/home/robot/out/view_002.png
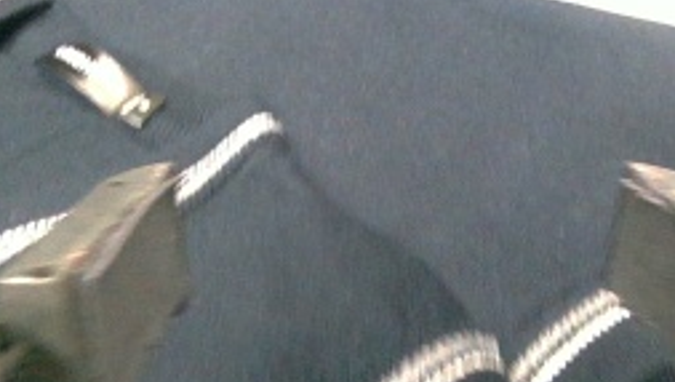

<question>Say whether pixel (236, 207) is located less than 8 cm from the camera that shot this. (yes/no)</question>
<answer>no</answer>
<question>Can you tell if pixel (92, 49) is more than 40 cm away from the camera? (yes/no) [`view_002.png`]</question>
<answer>no</answer>
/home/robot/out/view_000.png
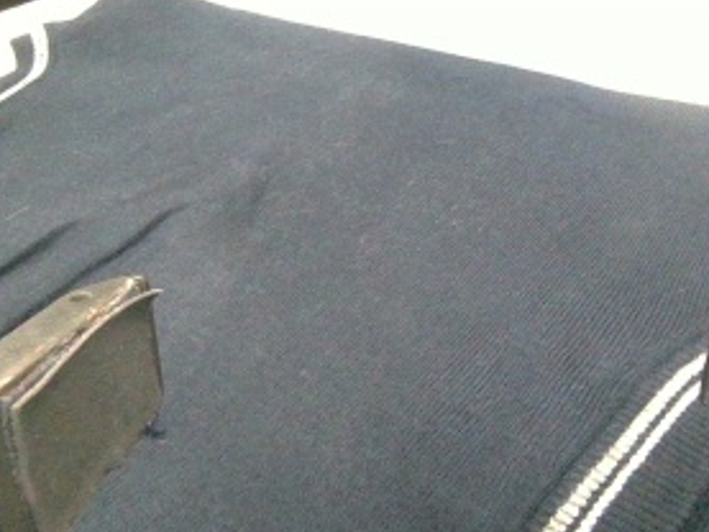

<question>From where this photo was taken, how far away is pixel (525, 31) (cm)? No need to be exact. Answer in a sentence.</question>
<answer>The distance between the lens and pixel (525, 31) is 35 cm.</answer>
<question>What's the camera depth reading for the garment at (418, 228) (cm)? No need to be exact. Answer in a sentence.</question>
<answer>The z-distance from the camera to the garment at (418, 228) is 21 cm.</answer>
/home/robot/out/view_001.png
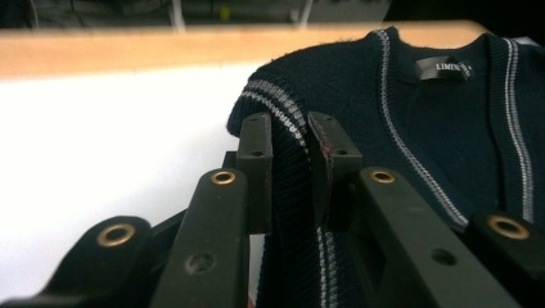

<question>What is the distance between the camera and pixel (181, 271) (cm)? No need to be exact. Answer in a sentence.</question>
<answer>In this image, the depth of pixel (181, 271) is roughly 5 cm.</answer>
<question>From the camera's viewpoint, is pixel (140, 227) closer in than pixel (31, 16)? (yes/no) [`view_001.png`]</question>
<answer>yes</answer>
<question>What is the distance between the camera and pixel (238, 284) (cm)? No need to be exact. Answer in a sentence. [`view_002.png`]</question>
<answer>Along the camera's viewing axis, pixel (238, 284) is 16 cm out.</answer>
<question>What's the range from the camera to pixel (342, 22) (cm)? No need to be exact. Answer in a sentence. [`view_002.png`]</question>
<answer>The camera sees pixel (342, 22) at a depth of 24 cm.</answer>
